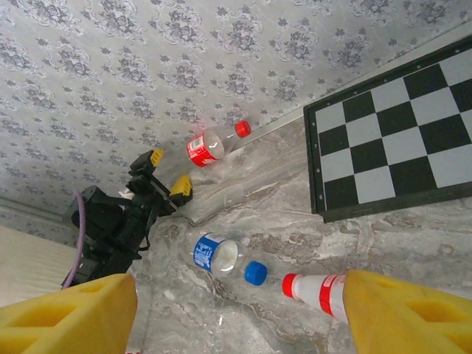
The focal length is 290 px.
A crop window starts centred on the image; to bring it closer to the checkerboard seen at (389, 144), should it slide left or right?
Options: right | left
right
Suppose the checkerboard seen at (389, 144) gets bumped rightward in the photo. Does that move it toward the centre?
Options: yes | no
no
